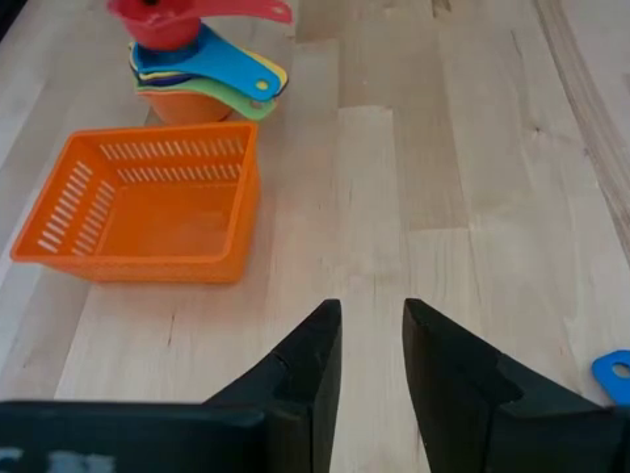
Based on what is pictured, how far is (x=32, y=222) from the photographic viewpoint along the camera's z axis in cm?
29.4

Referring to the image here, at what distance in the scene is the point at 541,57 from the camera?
0.367m

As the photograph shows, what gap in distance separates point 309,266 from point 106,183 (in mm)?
187

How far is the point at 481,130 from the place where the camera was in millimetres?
337

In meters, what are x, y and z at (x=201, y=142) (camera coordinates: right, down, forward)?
(-0.085, -0.070, 0.322)

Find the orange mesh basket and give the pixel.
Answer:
(138,209)

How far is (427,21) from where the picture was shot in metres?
0.420

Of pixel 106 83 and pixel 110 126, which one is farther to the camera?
pixel 106 83

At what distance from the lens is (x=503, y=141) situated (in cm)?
32.7

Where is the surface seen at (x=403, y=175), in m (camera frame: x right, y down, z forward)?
(0.069, -0.047, 0.328)

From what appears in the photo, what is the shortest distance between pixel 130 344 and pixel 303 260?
0.133 meters

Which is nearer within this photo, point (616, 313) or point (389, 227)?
point (616, 313)

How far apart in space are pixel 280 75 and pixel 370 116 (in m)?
0.084

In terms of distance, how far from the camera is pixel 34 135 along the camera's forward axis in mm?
436

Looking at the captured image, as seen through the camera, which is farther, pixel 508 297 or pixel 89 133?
pixel 89 133

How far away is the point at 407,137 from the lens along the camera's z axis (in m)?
0.346

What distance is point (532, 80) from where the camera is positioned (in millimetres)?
355

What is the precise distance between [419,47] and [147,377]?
363 mm
